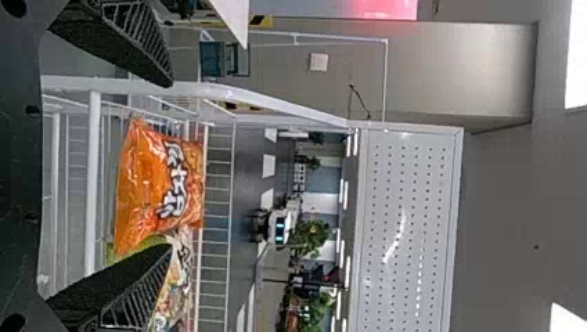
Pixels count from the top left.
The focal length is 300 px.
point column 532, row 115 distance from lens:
81.5 in
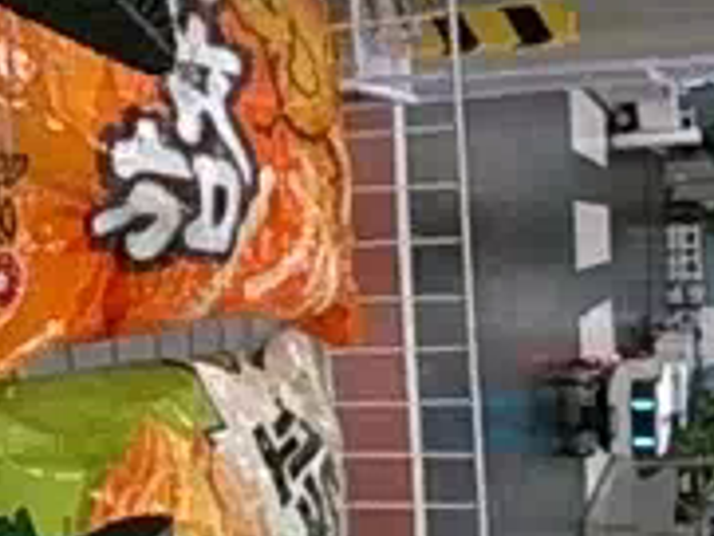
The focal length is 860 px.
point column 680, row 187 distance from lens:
414.5 in
